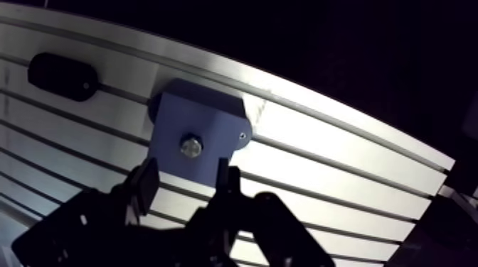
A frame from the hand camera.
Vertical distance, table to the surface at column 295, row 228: 20.7cm.
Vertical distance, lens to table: 28.8cm.
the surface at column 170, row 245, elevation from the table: 22.1cm.
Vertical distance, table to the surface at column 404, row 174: 0.0cm.
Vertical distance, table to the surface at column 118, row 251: 22.6cm.
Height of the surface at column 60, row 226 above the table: 21.2cm.
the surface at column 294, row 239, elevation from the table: 21.4cm.
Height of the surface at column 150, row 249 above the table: 22.3cm.
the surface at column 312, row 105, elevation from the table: 0.0cm.
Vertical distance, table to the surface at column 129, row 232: 21.5cm.
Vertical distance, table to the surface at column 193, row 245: 22.1cm.
